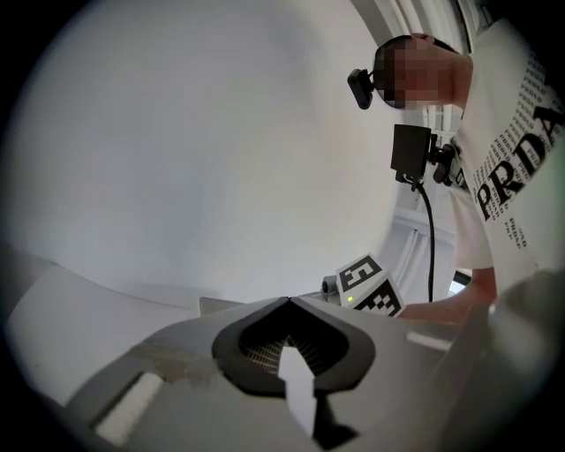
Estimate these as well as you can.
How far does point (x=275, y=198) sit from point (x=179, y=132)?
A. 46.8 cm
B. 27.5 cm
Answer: B
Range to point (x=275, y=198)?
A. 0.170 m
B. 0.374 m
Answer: B
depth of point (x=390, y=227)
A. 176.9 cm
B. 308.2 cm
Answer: A
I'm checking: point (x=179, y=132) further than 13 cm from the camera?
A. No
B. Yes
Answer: B
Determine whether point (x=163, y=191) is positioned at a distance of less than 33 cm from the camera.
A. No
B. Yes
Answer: B
